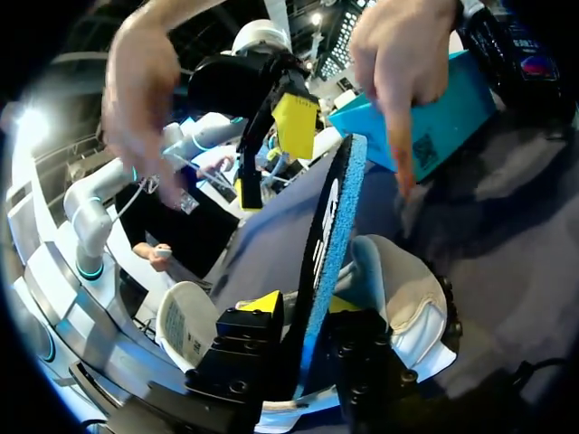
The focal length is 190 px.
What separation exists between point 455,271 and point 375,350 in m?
0.139

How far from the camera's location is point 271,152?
2.523 m

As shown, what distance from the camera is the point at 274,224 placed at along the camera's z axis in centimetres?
59.8

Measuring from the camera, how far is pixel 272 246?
0.481 metres

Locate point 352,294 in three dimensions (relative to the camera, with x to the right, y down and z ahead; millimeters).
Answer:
(29, 42, 103)

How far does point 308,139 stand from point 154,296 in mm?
3245

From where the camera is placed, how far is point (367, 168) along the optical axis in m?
0.420

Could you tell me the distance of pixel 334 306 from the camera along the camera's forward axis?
0.304 ft

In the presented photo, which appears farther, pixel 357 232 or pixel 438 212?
pixel 357 232

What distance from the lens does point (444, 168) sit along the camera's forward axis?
22.9cm

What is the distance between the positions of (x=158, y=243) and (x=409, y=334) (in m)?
0.922

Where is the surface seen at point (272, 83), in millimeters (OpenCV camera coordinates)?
(-26, -123, 135)

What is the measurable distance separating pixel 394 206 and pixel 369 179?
132mm

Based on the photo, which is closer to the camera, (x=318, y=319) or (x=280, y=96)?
(x=318, y=319)

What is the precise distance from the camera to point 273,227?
22.88 inches

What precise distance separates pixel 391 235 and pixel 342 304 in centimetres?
17.1

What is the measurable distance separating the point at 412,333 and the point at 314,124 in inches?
5.11

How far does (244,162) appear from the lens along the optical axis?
193mm

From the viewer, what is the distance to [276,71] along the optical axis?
0.387 feet

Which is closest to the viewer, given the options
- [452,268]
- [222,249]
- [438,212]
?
[452,268]

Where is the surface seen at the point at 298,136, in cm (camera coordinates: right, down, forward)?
(-0.3, -5.1, 10.6)

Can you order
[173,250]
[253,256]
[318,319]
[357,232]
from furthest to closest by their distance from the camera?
1. [173,250]
2. [253,256]
3. [357,232]
4. [318,319]

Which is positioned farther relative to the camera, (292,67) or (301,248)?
(301,248)
